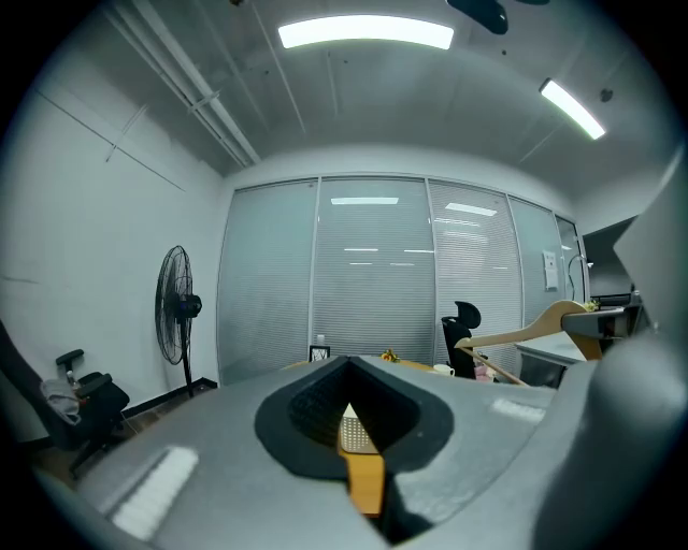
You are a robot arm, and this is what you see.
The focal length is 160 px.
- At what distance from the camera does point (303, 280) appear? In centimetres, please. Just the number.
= 134.5
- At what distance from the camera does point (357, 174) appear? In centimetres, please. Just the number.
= 139.8
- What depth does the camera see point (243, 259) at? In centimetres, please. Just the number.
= 142.4
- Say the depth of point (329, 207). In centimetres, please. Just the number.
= 140.4
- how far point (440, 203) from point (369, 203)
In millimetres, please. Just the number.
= 678
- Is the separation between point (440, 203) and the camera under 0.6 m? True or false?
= false
